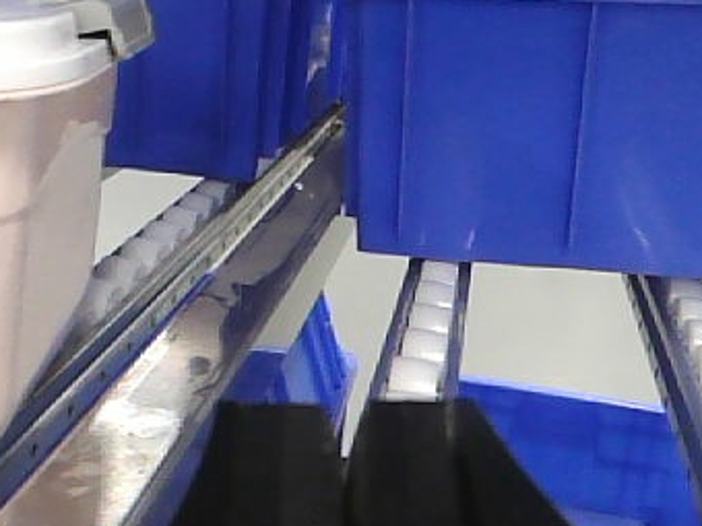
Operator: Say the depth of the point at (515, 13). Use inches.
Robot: 22.1 in
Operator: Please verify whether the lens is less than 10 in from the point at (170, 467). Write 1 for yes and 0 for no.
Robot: 0
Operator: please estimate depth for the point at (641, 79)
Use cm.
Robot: 56.8 cm
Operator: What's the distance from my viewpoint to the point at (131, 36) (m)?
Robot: 0.354 m
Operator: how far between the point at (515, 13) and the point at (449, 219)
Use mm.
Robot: 130 mm
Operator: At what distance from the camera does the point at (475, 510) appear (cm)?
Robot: 9.4 cm
